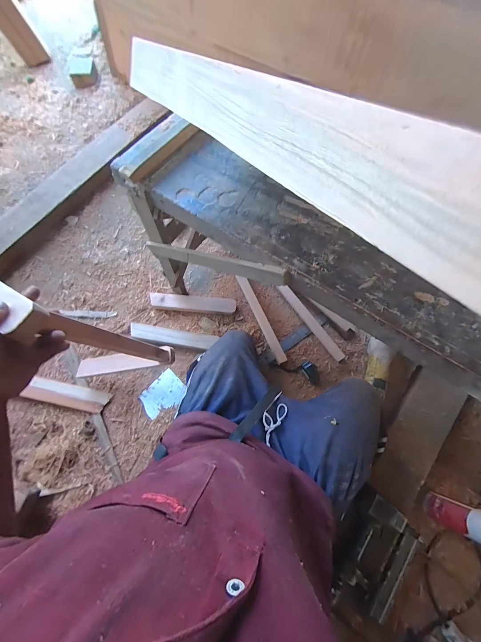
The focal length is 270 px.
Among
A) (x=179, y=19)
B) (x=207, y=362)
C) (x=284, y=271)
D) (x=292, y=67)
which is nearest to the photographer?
(x=284, y=271)

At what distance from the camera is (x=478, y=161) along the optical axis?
0.112 m

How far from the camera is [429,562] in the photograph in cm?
71.6

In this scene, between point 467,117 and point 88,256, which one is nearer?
point 467,117

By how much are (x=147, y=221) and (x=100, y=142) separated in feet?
2.813

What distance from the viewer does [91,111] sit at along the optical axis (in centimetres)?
134.8

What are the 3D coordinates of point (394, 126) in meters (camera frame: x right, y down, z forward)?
(0.075, -0.095, 0.134)

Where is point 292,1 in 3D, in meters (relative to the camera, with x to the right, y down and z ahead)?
(0.149, -0.911, 0.784)

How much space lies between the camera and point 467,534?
62.1cm

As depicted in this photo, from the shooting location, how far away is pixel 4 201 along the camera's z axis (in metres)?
1.209

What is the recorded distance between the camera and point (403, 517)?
654 mm

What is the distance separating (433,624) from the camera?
67.5cm

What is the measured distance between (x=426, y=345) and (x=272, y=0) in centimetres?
108.1

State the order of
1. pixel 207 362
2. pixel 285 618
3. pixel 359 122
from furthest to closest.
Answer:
pixel 207 362
pixel 285 618
pixel 359 122

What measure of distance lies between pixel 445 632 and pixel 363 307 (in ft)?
2.772

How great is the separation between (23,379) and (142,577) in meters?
0.304

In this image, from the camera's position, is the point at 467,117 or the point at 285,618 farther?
the point at 467,117

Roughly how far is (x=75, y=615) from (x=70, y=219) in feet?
4.126

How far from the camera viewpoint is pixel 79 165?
1.162m

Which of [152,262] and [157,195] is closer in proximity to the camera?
[157,195]

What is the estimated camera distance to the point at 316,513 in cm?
45.3

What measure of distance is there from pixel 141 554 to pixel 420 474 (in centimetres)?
80.0

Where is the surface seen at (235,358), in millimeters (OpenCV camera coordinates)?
(-13, 97, 710)
